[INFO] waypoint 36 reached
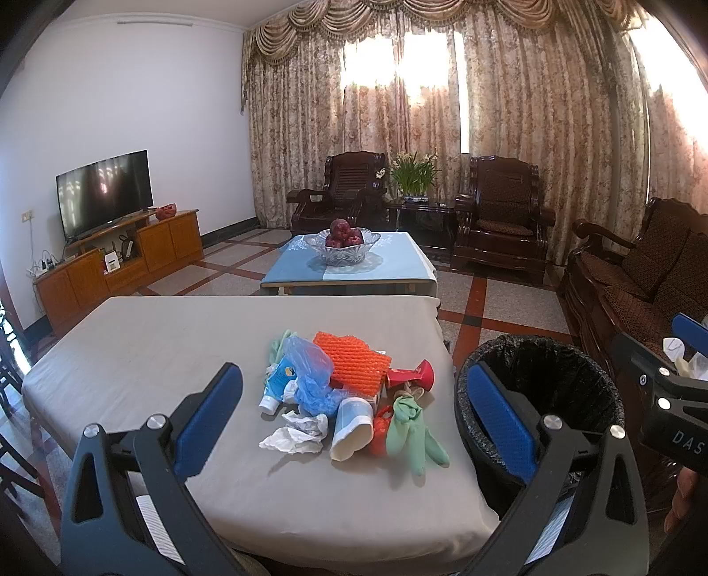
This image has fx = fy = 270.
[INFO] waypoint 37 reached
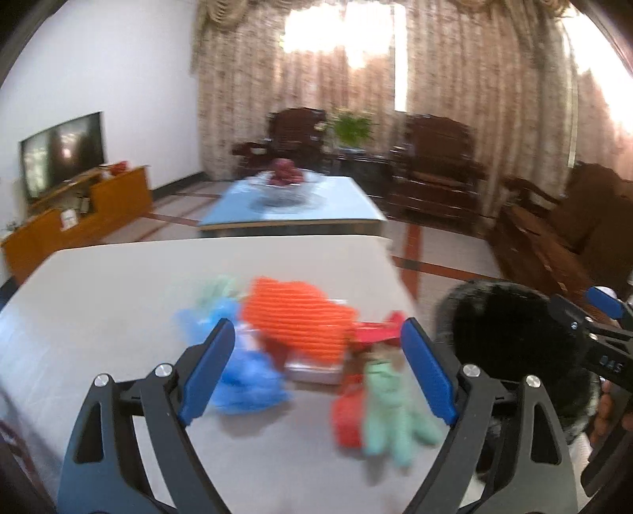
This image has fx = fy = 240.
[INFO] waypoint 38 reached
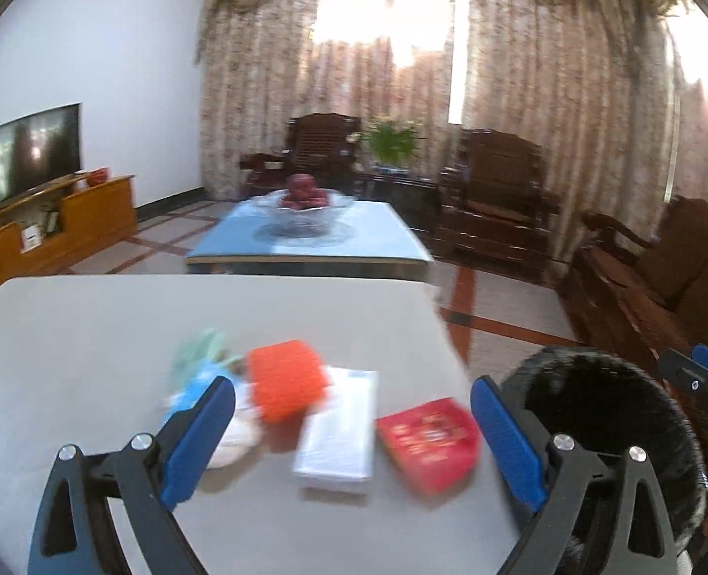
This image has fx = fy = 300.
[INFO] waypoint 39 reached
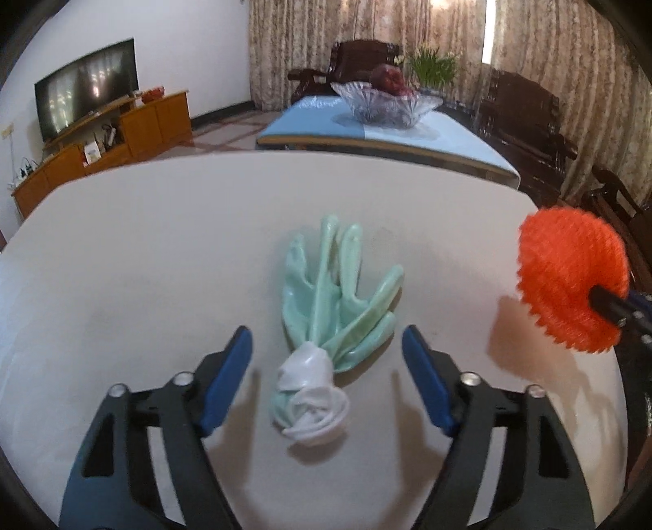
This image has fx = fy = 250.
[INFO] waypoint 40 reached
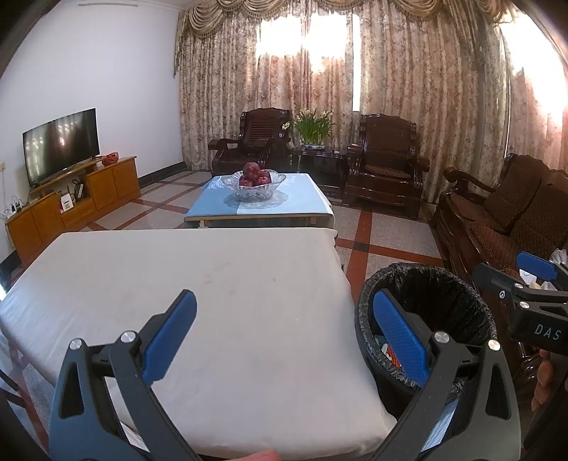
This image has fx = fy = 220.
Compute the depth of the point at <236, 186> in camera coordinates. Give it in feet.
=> 2.7 ft
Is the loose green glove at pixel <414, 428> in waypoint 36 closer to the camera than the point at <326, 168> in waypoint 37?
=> Yes
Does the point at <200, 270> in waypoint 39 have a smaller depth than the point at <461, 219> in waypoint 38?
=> Yes
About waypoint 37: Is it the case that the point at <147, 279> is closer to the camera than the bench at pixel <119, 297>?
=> No
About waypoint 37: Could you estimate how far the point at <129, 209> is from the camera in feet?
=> 7.1 ft
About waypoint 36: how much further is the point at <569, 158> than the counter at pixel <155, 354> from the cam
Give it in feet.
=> 4.3 ft
